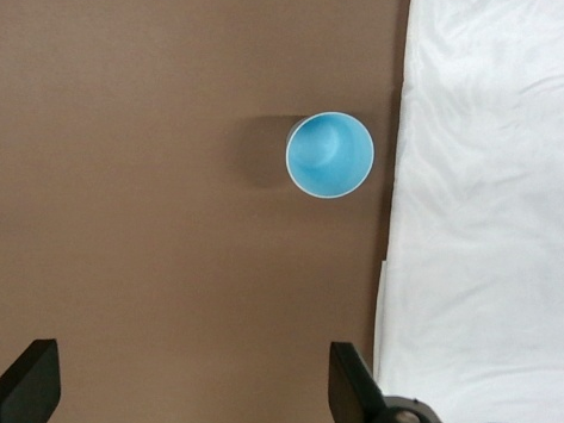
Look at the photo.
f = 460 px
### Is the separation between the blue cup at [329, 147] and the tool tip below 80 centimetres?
yes

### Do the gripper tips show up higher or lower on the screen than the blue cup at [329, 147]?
lower

